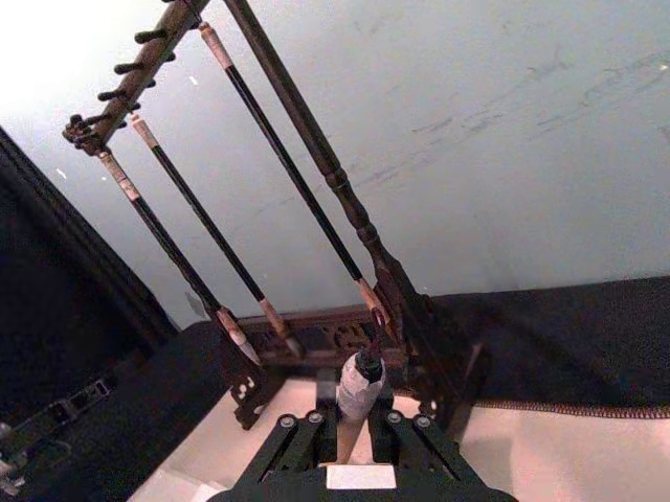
So is point (113, 466) further from the camera than 30 cm, would you say? True or false?

True

Which is closer to where the photo was taken from, point (104, 343) or point (562, 377)?

point (562, 377)

Which is further off, point (375, 162) or point (481, 89)?

point (375, 162)

What depth would a depth sensor at the camera report for point (207, 351)? Report lengths in cm. Number only.

75.4

Can you tell how far point (395, 430) is from the camera? Report lengths in cm. Number only.

13.7

